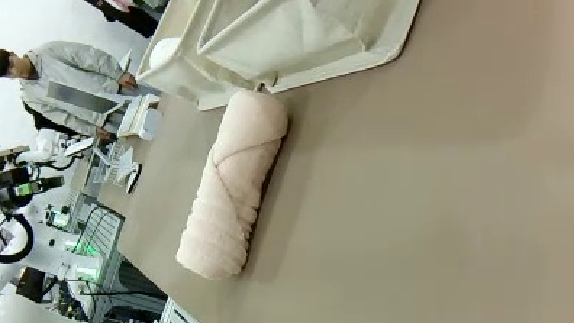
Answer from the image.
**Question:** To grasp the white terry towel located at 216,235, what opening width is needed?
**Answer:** To grasp the white terry towel located at 216,235, the gripper must open about 6.8 centimetres.

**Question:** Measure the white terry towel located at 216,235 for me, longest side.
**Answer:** Based on the photo, the length of the white terry towel located at 216,235 is estimated at 21.3 centimetres.

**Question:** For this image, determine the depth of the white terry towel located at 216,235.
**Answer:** The white terry towel located at 216,235 lies at roughly 56.2 centimetres from the camera.

